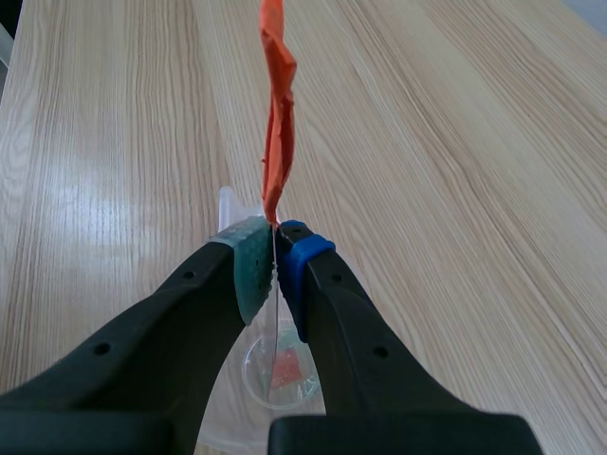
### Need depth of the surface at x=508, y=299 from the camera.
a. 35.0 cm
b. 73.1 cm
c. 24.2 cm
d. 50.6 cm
c

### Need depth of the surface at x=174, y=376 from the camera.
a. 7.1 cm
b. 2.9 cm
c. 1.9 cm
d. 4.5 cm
a

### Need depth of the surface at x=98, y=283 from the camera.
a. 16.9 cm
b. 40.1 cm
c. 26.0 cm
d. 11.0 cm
c

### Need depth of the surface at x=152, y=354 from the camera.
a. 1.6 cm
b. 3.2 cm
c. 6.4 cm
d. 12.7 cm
c

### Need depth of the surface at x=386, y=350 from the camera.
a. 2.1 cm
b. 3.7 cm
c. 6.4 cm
c

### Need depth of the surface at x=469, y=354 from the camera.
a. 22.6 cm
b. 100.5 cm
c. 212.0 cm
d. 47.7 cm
a

